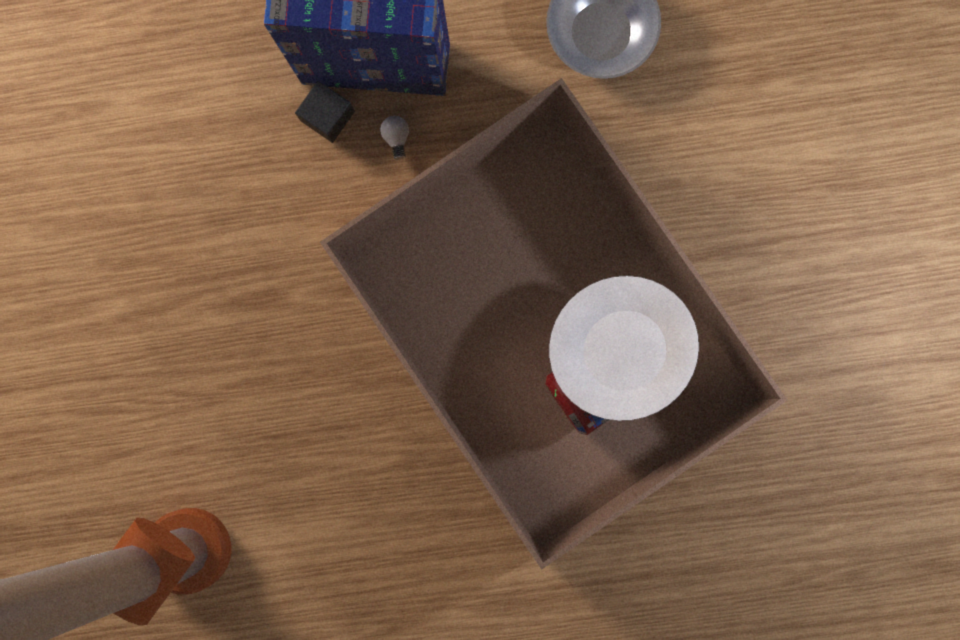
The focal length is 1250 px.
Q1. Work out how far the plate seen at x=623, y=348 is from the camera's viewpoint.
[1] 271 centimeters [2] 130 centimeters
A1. 2

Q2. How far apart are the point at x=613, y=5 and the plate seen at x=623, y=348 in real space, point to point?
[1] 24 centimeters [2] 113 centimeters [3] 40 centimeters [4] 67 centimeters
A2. 3

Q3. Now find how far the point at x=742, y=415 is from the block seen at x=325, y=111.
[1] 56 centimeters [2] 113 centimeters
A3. 1

